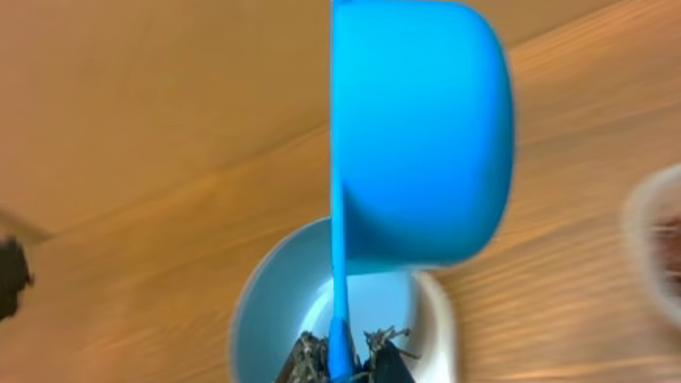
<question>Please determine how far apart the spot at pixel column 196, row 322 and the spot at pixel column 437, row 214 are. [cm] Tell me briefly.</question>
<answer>Approximately 57.6 cm.</answer>
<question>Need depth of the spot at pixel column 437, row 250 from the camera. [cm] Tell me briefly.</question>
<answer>Roughly 11.0 cm from the viewpoint.</answer>
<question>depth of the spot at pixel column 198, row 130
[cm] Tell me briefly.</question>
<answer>The camera is 73.8 cm from the spot at pixel column 198, row 130.</answer>
